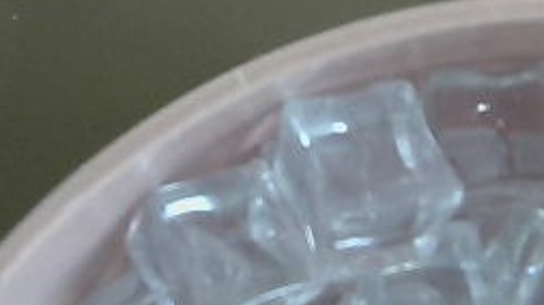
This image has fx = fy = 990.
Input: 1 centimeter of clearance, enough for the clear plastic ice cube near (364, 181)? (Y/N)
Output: N.
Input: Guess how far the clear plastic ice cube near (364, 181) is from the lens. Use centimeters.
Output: 15.9 centimeters.
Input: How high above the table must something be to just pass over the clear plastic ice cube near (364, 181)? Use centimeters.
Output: 7.3 centimeters.
